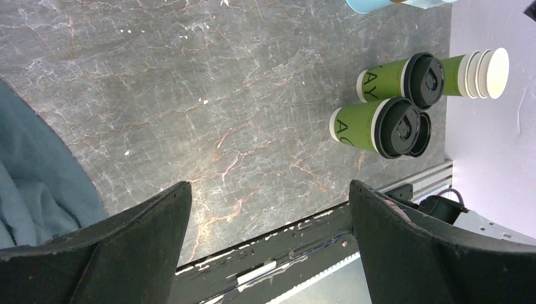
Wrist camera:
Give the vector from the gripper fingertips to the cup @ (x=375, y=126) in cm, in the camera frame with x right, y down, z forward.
(14.6, -5.6, 23.3)
